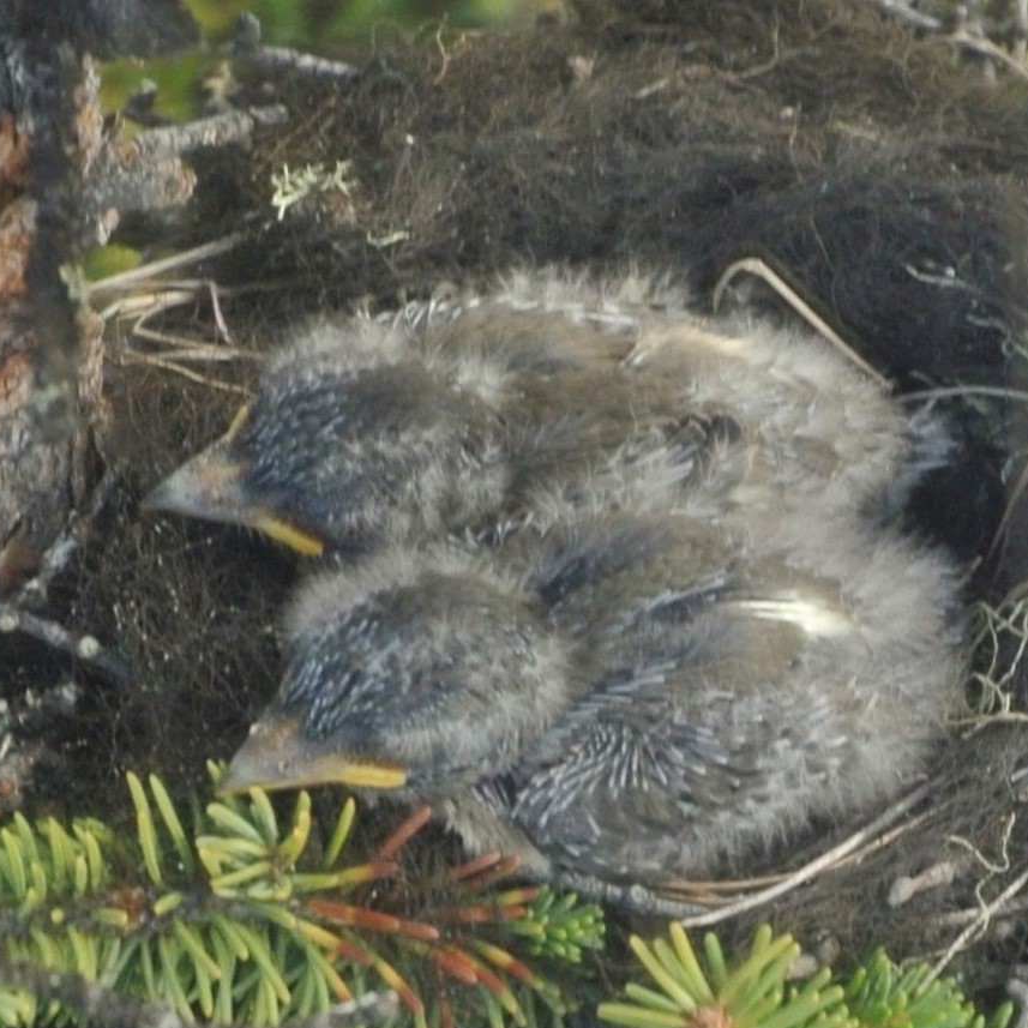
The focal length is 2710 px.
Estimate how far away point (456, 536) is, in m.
0.338
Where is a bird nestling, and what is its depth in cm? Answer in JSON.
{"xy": [542, 422], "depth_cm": 34.1}
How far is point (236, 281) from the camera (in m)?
0.378
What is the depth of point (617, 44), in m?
0.395
